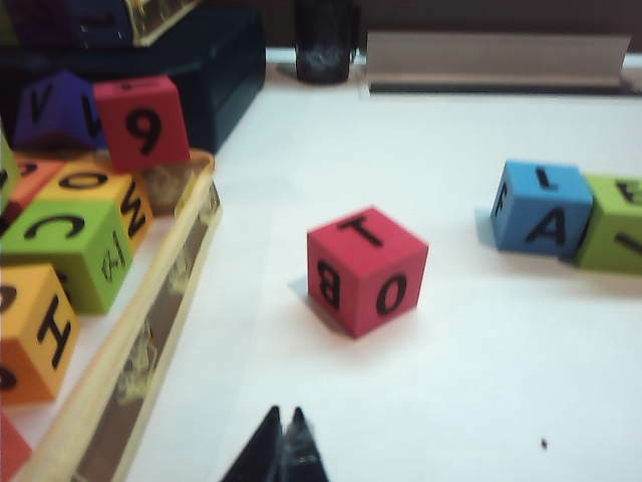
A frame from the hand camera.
(1) How far off is the lone red cube from whoever took this picture? Use a full sentence.
Solution: The lone red cube lies at roughly 238mm from the camera.
(2) How wide does the lone red cube measure? Use a full sentence.
Solution: A gripper closing on the lone red cube needs an opening of about 79mm.
